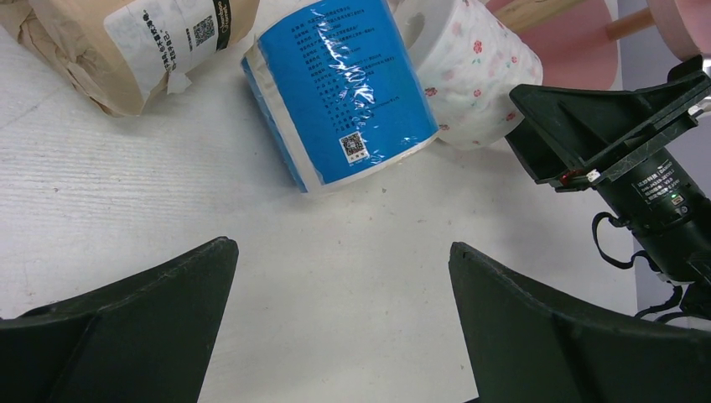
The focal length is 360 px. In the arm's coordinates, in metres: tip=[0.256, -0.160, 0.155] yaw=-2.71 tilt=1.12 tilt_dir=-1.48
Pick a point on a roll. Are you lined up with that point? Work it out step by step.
Roll: at (339, 92)
Spot straight below the gripper: (236, 248)
Gap right in the picture ≈ 0.025 m
Gap up in the picture ≈ 0.090 m
Picture right, in the arm's axes = (cos(yaw), sin(yaw)) = (cos(-2.71), sin(-2.71)) = (-0.908, -0.418)
Picture up, in the arm's axes = (-sin(yaw), cos(yaw)) = (0.418, -0.908)
Move = gap right · picture right + gap up · picture up = 0.025 · (-0.908, -0.418) + 0.090 · (0.418, -0.908) = (0.015, -0.092) m
New position = tip + move = (0.256, -0.160) + (0.015, -0.092) = (0.271, -0.252) m
Length of the move = √(0.015² + (-0.092)²) = 0.093 m
Lined up (within 0.02 m)? 0.093 ≥ 0.02, so no
